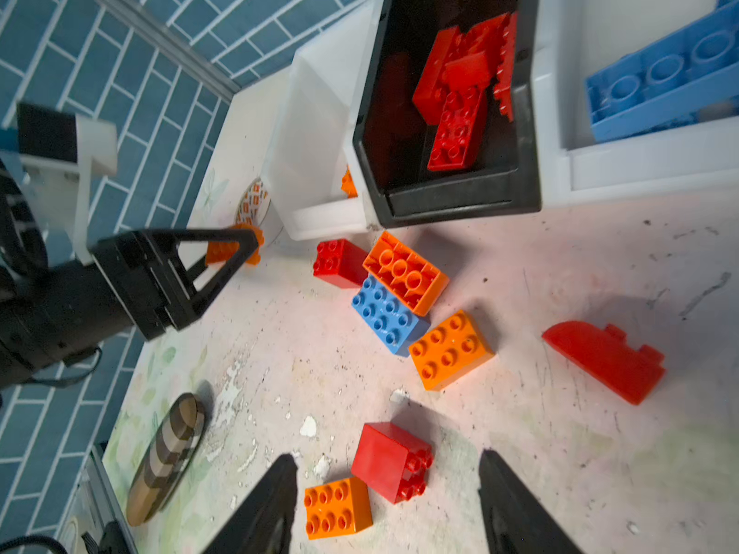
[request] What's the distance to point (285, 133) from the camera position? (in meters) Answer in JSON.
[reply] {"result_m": 0.321}
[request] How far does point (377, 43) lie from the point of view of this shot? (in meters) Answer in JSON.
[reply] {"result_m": 0.251}
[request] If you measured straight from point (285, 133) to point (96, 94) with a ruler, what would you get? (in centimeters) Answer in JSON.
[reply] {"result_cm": 47.9}
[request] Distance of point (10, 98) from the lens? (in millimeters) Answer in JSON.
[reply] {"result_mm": 491}
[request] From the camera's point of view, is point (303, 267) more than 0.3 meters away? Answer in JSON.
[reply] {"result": true}
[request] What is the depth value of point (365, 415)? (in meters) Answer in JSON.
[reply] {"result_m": 0.254}
